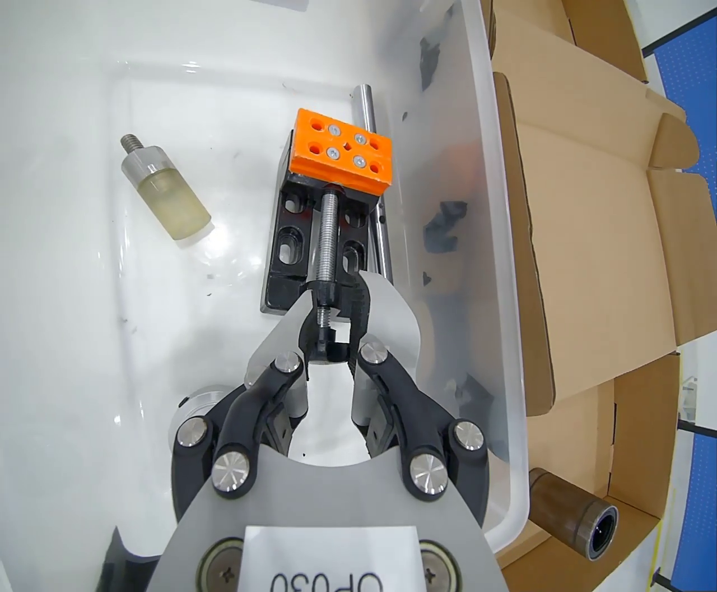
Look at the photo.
Edge to edge, how wide is the translucent stud-ended cylinder?
0.024 m.
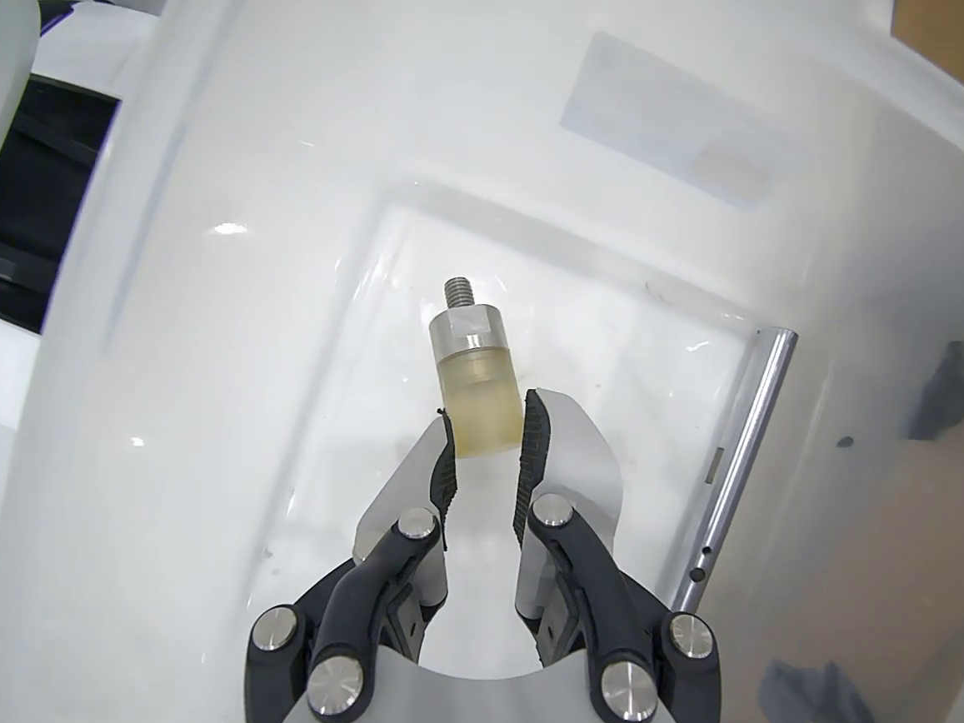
Edge to edge, how wide is the threaded metal stud?
0.023 m.
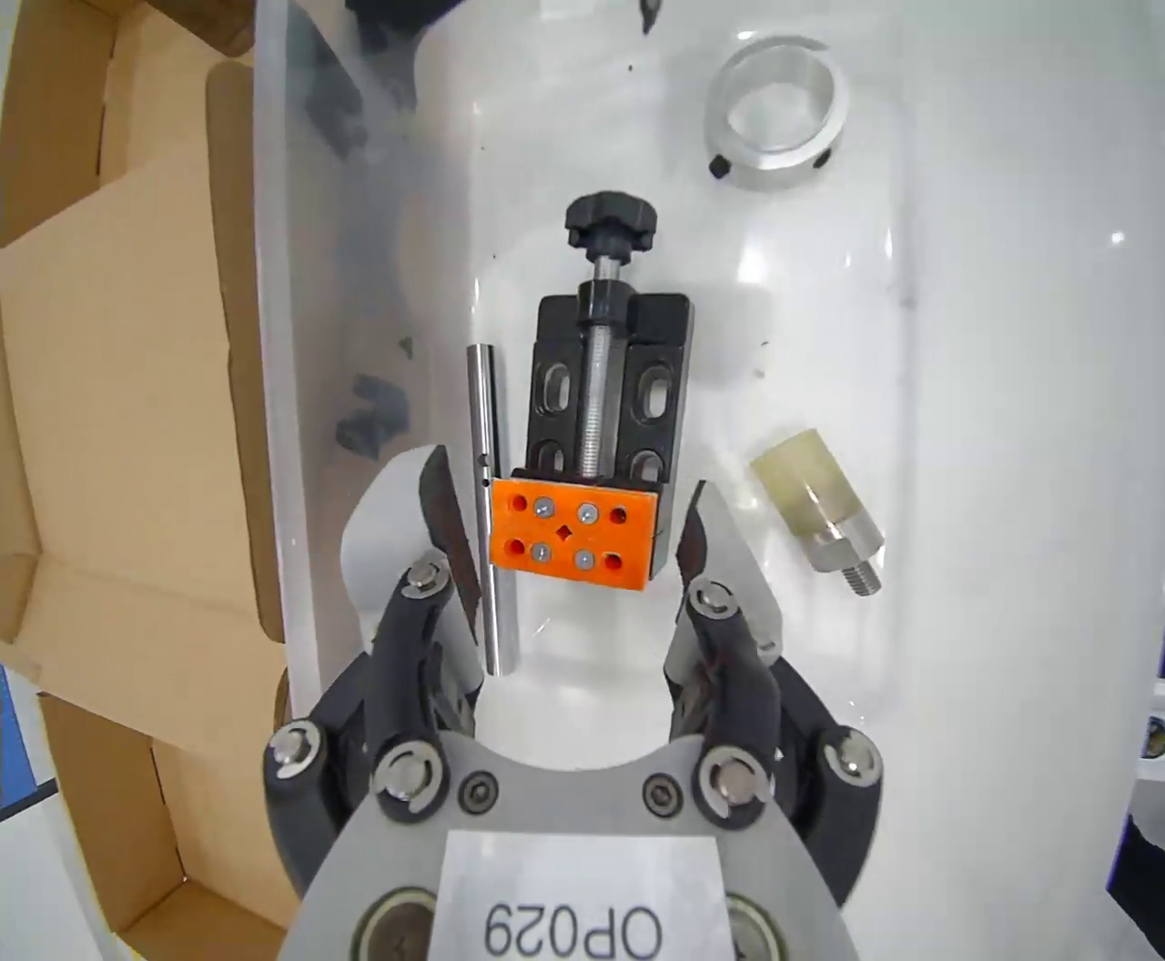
Edge to edge, how wide is the threaded stud?
0.024 m.
